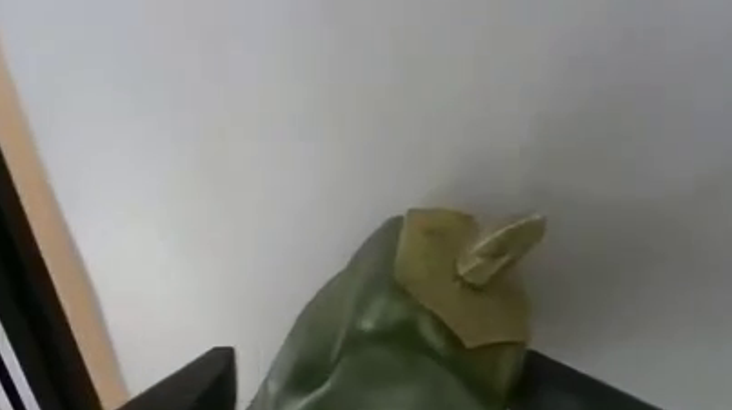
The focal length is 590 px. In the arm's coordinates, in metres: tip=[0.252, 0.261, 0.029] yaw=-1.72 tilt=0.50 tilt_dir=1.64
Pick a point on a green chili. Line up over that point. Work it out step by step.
Green chili: pixel (360, 383)
Where the gripper would land: (375, 372)
Error right in the picture ≈ 0.003 m
Error up in the picture ≈ 0.007 m
Picture right, in the arm's axes = (cos(yaw), sin(yaw)) = (cos(-1.72), sin(-1.72)) = (-0.149, -0.989)
Picture up, in the arm's axes = (-sin(yaw), cos(yaw)) = (0.989, -0.149)
Move = error right * picture right + error up * picture up = 0.003 * (-0.149, -0.989) + 0.007 * (0.989, -0.149) = (0.006, -0.004) m
Target = tip + move = (0.252, 0.261) + (0.006, -0.004) = (0.258, 0.257) m
Distance to move = sqrt(0.006^2 + (-0.004)^2) = 0.007 m
Lined up before the move (within 0.02 m)? 0.007 < 0.02, so yes
